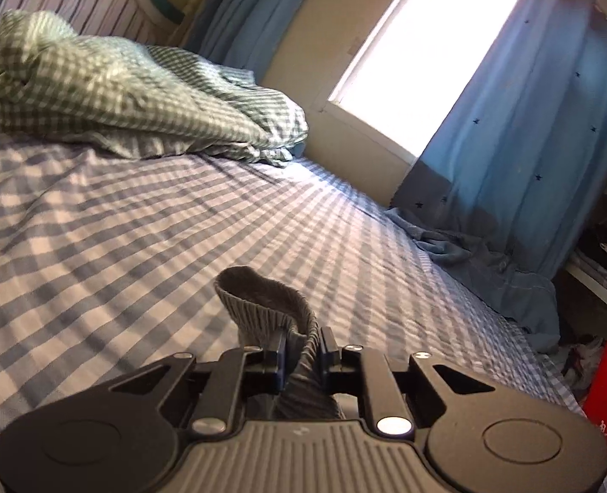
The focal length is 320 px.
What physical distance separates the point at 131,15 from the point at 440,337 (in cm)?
147.9

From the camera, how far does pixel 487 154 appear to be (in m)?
1.229

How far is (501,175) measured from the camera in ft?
4.149

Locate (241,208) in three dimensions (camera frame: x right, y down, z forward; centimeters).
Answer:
(-10.5, -6.5, 52.9)

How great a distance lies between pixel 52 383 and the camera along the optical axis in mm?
130

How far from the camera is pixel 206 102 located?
2.041ft

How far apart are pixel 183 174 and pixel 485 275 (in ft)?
3.867

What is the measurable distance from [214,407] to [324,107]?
1.437 metres

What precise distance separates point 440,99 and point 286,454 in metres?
1.538

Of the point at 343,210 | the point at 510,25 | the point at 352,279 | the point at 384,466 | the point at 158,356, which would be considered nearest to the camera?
the point at 384,466

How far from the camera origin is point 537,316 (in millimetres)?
1011

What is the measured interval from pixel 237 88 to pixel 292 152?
42.4cm

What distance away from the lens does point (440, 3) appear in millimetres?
1090

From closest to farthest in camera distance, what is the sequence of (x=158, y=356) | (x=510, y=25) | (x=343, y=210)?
(x=158, y=356) < (x=343, y=210) < (x=510, y=25)

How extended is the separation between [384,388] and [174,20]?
170.7cm

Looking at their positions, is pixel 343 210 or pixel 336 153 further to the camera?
pixel 336 153

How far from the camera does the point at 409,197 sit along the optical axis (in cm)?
137.2

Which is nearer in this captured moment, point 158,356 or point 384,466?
point 384,466

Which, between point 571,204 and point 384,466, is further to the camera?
point 571,204

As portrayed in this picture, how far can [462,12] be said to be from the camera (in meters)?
1.079

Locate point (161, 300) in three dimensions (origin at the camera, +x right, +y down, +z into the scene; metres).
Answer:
(-0.123, 0.046, 0.253)

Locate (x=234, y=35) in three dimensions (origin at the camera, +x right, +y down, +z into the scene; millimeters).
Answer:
(-303, -932, 1141)

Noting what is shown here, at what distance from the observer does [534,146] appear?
45.84 inches
